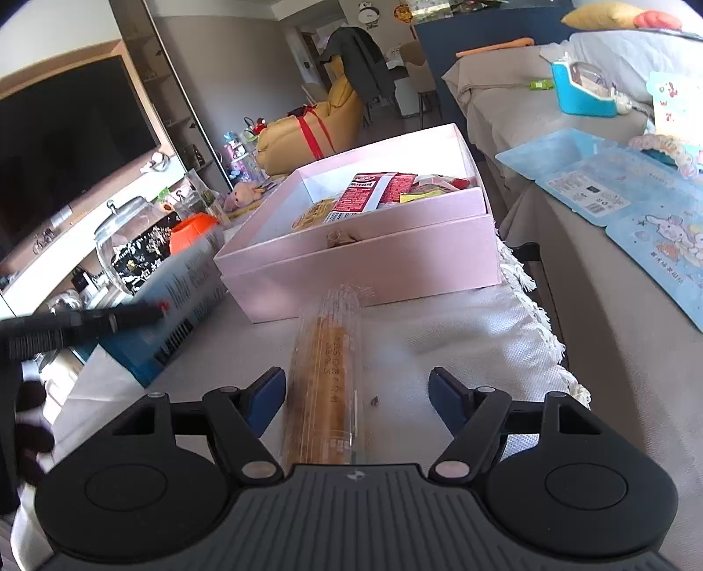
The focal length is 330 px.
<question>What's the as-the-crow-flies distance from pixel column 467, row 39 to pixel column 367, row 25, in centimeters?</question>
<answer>402.3</answer>
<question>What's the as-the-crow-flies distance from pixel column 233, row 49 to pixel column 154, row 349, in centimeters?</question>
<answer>427.7</answer>
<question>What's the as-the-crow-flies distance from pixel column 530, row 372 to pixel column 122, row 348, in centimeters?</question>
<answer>28.8</answer>
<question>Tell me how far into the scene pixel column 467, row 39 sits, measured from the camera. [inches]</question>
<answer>49.3</answer>
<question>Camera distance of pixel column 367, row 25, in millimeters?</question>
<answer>3913</answer>
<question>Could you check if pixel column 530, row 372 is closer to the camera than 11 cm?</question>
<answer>Nope.</answer>
